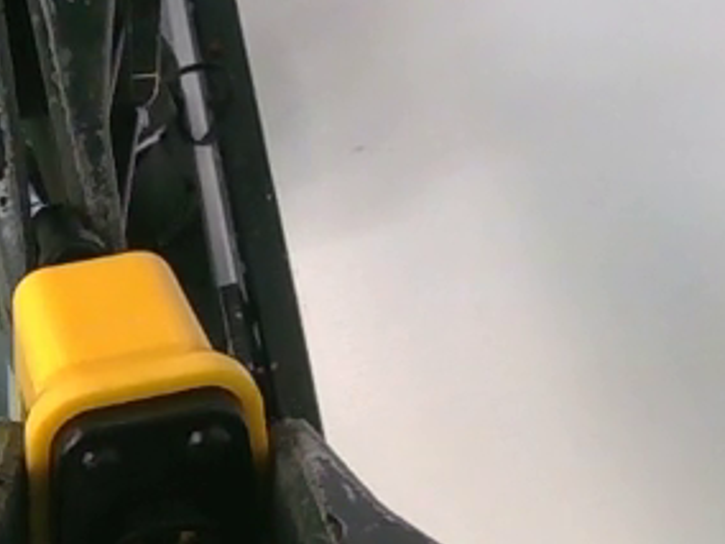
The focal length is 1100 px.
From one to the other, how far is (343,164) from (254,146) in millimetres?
56

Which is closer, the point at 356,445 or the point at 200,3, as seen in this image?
the point at 356,445

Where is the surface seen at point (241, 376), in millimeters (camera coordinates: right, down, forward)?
(-14, 12, 127)

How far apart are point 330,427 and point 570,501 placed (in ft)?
0.36

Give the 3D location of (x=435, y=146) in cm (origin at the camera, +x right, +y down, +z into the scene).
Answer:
(3.5, -6.5, 59.1)

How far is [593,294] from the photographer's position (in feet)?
1.72

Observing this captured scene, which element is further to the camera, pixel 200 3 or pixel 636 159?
pixel 200 3

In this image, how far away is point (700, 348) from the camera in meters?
0.50

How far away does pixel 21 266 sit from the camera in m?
0.17

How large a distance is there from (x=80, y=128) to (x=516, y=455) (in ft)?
1.14

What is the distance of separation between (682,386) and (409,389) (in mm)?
114

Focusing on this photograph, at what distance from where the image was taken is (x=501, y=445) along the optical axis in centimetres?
49.0

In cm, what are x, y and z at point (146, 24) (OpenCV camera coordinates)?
(-4.4, -5.0, 21.9)

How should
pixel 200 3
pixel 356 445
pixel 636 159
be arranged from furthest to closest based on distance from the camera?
pixel 200 3, pixel 636 159, pixel 356 445

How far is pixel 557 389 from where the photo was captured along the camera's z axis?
500 mm

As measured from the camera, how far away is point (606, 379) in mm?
499

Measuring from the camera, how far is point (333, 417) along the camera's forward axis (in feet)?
1.68

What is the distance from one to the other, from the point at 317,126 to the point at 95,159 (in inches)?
17.62

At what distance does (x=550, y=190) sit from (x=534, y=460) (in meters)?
0.14

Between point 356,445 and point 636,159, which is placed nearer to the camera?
point 356,445

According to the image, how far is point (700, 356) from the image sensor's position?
49.8 centimetres

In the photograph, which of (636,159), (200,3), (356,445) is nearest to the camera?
(356,445)

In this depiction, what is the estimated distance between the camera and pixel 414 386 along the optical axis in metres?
0.51
